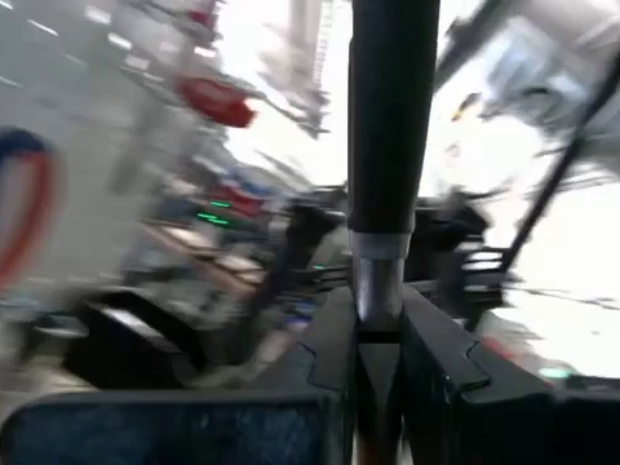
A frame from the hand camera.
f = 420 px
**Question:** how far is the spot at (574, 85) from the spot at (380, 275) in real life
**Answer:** ~3.05 m

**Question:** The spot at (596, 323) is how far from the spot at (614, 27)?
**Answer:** Approximately 2.24 m.

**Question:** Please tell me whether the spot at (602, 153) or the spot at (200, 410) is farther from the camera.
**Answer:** The spot at (602, 153).

